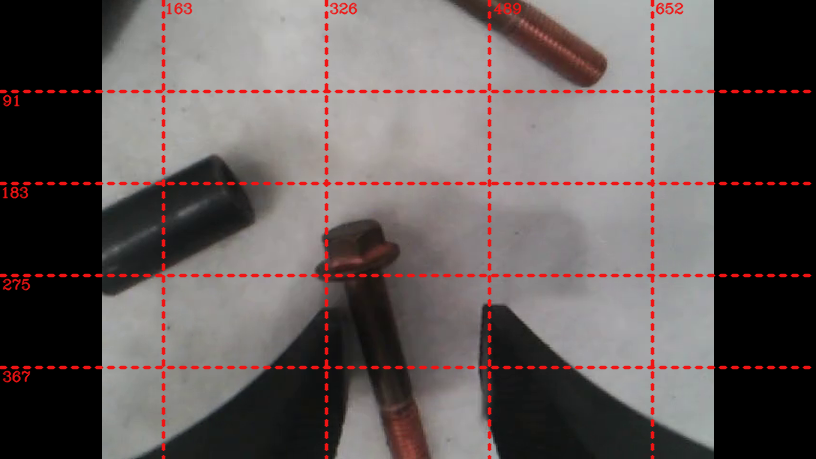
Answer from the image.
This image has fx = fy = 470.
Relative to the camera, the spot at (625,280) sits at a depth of 137 millimeters.
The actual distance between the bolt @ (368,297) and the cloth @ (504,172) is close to 50 millimeters.
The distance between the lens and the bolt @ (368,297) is 111 millimeters.
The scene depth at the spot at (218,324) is 115 millimeters.
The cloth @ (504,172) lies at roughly 127 millimeters from the camera.
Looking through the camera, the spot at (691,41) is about 136 millimeters away.
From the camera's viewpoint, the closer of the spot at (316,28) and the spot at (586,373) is the spot at (316,28).
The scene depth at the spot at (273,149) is 115 millimeters.
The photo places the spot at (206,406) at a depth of 115 millimeters.
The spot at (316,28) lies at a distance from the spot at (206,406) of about 96 millimeters.
